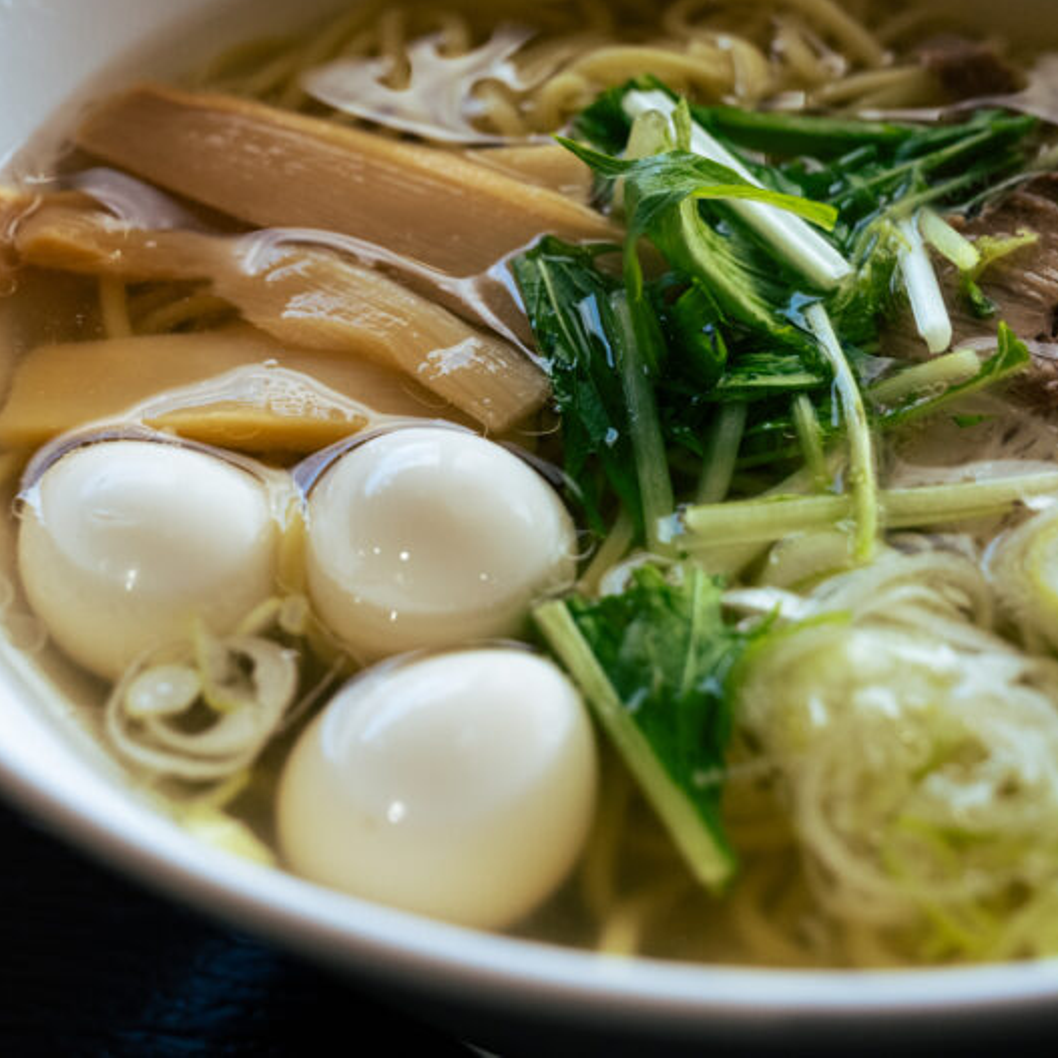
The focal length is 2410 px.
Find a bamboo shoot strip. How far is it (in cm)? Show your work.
Position in the image: (330, 177)
Opposite edges: (83, 123), (617, 237)
Size in the image = √((617 - 83)² + (237 - 123)²) = 546 px
Physical size ≈ 6.5 cm
Distance = focal length · physical size / size in the image = 2410 · 6.5 / 546 = 28.7 cm
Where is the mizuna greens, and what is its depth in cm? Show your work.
Position in the image: (747, 382)
Opposite edges: (635, 777), (834, 117)
Size in the image = √((834 - 635)² + (777 - 117)²) = 689 px
Physical size ≈ 7.4 cm
Distance = focal length · physical size / size in the image = 2410 · 7.4 / 689 = 25.9 cm
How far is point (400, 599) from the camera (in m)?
0.24
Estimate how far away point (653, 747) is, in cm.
22.5
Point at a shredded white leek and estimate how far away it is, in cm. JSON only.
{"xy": [1008, 783], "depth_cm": 21.5}
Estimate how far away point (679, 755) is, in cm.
22.4
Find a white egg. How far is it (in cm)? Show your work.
Position in the image: (442, 787)
Opposite edges: (282, 824), (591, 753)
Size in the image = √((591 - 282)² + (824 - 753)²) = 317 px
Physical size ≈ 2.9 cm
Distance = focal length · physical size / size in the image = 2410 · 2.9 / 317 = 22.0 cm
